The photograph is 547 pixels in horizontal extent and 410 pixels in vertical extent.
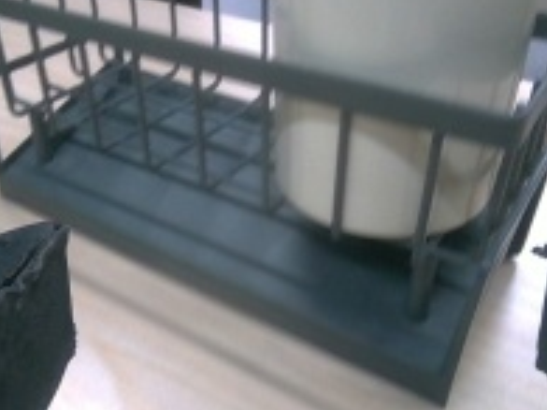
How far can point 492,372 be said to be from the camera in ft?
0.710

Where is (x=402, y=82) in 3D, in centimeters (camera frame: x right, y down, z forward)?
(3.5, -3.3, 16.6)

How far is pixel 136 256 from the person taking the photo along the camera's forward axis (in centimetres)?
25.9

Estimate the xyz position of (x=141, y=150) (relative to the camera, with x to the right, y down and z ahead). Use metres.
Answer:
(-0.062, -0.026, 0.286)

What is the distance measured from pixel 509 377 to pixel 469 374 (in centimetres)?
1.4

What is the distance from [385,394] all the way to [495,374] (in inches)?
1.60

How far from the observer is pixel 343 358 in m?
0.218

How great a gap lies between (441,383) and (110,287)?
13.2cm

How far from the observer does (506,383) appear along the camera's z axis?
0.213 m

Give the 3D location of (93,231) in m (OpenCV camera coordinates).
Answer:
(-0.080, 0.012, 0.269)

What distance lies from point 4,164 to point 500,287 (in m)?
0.234

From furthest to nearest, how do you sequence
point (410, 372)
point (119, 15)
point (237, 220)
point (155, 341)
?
point (119, 15) > point (237, 220) > point (155, 341) > point (410, 372)

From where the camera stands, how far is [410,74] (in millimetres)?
165

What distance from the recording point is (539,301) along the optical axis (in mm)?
247

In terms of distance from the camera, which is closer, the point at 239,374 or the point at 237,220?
the point at 239,374

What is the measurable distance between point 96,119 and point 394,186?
15.2cm

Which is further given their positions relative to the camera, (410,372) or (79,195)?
(79,195)

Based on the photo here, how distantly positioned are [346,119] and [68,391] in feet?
0.424

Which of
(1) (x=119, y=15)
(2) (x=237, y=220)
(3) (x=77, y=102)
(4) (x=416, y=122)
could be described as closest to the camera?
(4) (x=416, y=122)

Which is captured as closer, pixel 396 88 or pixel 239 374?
pixel 396 88

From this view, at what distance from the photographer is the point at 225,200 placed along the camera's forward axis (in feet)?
0.844

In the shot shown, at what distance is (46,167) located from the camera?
290 mm

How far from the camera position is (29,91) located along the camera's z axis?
403mm
